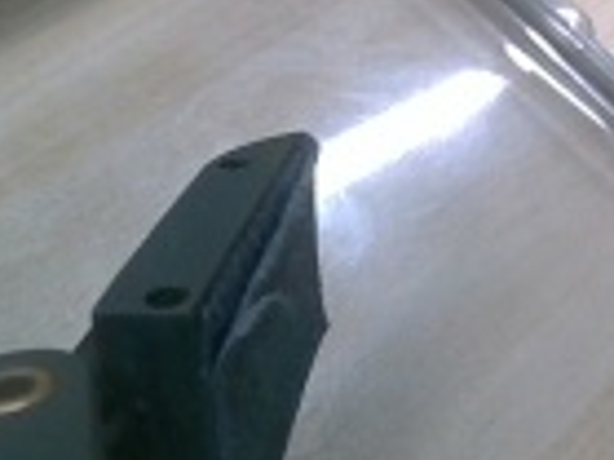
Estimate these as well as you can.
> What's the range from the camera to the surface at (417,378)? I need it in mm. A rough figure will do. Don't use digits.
One hundred forty-seven millimetres
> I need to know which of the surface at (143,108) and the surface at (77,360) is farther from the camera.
The surface at (143,108)
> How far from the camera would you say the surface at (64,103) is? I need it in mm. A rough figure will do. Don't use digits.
One hundred sixty-two millimetres
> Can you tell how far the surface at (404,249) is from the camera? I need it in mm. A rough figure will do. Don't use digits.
One hundred fifty-six millimetres
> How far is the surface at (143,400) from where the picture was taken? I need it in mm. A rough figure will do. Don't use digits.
Seventy-four millimetres
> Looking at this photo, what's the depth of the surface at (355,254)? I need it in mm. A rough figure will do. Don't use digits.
One hundred fifty-five millimetres
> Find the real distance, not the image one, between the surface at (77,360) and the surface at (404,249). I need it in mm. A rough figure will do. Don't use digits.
Eighty-eight millimetres
